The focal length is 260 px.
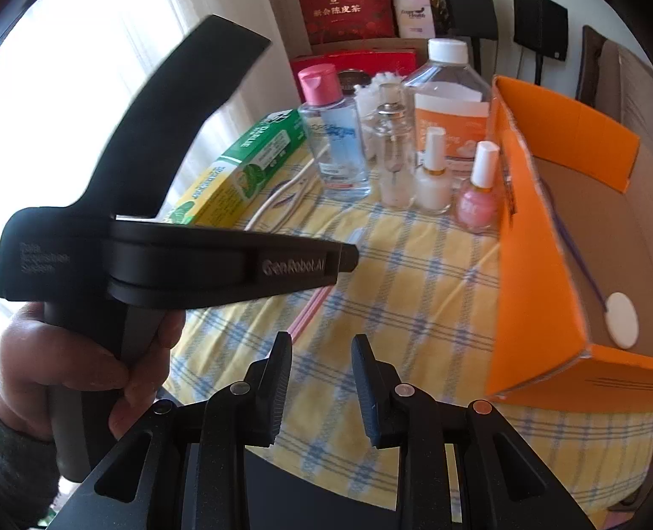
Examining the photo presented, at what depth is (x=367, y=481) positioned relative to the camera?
0.339ft

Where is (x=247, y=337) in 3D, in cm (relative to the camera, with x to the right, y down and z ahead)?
(-5.5, 5.1, 17.3)

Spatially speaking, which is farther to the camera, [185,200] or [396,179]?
[185,200]

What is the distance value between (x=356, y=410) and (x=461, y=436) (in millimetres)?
79

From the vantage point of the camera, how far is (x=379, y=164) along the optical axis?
189 millimetres

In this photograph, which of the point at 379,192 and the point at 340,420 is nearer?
the point at 340,420

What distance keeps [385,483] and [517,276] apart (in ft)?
0.43

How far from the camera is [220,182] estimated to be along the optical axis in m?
0.23

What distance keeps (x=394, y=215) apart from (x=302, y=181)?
103 mm

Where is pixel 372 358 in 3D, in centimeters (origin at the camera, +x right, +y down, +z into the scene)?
(1.9, 3.7, 9.8)

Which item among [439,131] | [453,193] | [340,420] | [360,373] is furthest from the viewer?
[453,193]

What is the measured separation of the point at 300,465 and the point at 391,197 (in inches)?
8.03

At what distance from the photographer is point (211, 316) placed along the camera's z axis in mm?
190

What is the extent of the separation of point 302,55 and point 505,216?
67.3 centimetres

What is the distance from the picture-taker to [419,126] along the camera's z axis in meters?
0.18

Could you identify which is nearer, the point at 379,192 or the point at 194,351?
the point at 194,351

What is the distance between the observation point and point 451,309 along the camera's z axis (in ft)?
0.51

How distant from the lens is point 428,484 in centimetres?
3.9

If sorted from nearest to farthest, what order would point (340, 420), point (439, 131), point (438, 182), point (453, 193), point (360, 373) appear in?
point (360, 373) < point (340, 420) < point (439, 131) < point (438, 182) < point (453, 193)

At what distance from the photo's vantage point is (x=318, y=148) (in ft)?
0.64

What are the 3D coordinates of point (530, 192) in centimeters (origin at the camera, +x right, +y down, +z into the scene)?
(9.7, -3.5, 9.3)

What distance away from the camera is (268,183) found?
279mm

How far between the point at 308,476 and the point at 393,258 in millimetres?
158
